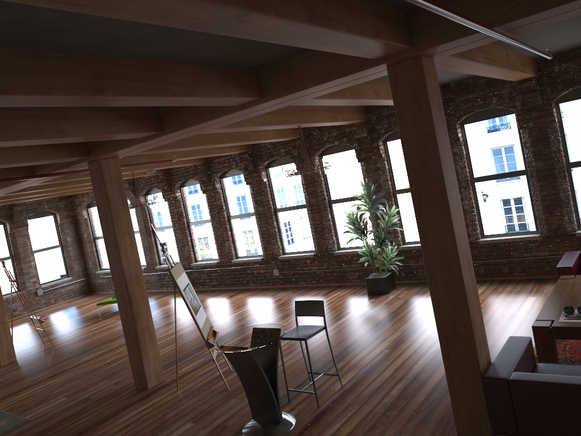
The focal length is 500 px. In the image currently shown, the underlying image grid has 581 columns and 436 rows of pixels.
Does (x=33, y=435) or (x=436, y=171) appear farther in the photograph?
(x=33, y=435)

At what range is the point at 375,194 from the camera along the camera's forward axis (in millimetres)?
8619

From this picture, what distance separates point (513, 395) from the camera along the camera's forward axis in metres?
3.68

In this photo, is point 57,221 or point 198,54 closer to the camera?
point 198,54

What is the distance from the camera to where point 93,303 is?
14.1 m

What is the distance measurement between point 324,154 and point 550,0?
7192 millimetres

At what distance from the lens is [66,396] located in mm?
6969

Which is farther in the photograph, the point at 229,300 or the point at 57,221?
the point at 57,221

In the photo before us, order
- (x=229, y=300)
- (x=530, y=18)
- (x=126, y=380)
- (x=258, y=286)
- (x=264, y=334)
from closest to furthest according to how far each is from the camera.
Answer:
(x=530, y=18)
(x=264, y=334)
(x=126, y=380)
(x=229, y=300)
(x=258, y=286)

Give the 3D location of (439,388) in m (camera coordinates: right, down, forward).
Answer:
(1.49, 1.94, 5.04)

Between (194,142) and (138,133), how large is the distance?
260cm

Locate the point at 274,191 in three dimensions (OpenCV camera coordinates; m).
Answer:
(-0.35, -0.08, 11.24)

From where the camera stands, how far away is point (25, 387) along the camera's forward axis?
7.74 metres

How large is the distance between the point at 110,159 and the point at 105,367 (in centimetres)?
350

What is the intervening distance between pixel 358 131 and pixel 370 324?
362 cm

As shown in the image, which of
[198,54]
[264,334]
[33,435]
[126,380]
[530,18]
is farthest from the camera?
[126,380]

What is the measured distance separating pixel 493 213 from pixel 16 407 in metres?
7.85

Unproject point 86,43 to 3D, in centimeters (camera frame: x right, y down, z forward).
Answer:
(-123, -91, 303)

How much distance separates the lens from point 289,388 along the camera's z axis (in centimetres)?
576

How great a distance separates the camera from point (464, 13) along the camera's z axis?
3.49 meters

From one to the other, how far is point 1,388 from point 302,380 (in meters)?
5.20

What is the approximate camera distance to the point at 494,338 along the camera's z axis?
6.00 m

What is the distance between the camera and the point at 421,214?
402 cm
